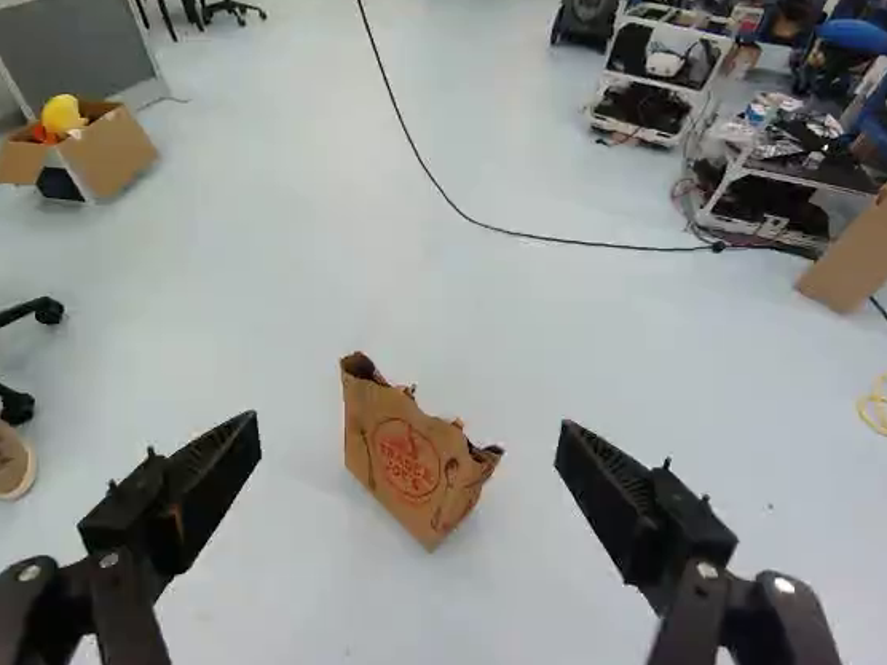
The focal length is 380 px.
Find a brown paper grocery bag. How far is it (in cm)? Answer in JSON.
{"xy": [412, 456], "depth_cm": 78.1}
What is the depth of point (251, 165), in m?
1.97
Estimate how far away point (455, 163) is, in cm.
204.7
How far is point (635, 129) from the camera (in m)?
2.24
